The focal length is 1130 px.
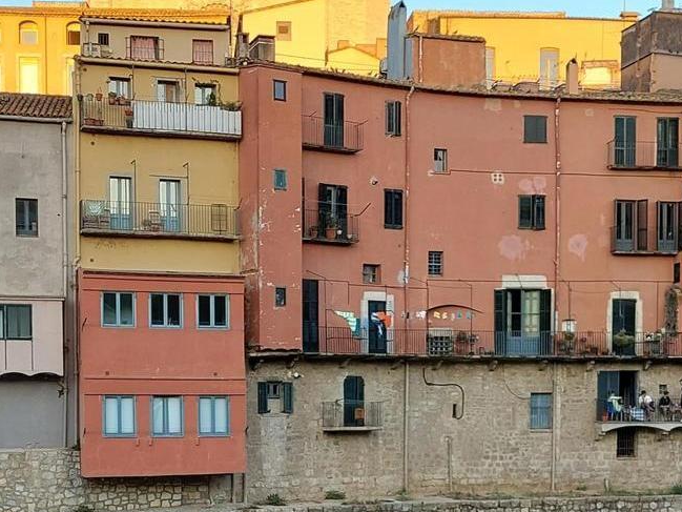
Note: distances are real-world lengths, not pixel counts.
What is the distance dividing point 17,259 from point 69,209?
203cm

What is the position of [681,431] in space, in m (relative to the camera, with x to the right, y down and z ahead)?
(10.73, 5.54, 35.81)

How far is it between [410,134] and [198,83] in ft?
22.1

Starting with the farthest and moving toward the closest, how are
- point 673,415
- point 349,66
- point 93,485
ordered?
1. point 349,66
2. point 673,415
3. point 93,485

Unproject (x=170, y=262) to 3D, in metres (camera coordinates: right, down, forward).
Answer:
(-4.92, 0.18, 32.54)

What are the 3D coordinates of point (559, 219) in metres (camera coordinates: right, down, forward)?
(6.95, -1.17, 36.26)

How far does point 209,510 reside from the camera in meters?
29.5

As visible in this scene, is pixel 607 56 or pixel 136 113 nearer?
pixel 136 113

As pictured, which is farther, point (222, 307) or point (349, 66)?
point (349, 66)

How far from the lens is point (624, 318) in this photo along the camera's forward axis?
120 ft

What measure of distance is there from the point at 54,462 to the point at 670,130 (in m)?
21.7

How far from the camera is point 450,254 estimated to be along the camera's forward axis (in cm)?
3550

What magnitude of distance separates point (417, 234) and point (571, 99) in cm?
673

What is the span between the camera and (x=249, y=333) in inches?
1265

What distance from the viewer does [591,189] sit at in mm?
36564

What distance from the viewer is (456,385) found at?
3424 cm

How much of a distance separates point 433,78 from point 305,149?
6.29 metres

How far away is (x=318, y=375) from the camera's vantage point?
32850mm

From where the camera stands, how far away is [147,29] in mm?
39582

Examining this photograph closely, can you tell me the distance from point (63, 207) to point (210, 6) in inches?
1291

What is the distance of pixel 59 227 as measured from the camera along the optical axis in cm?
3197

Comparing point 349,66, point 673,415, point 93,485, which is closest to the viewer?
point 93,485

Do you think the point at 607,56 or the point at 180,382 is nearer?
the point at 180,382
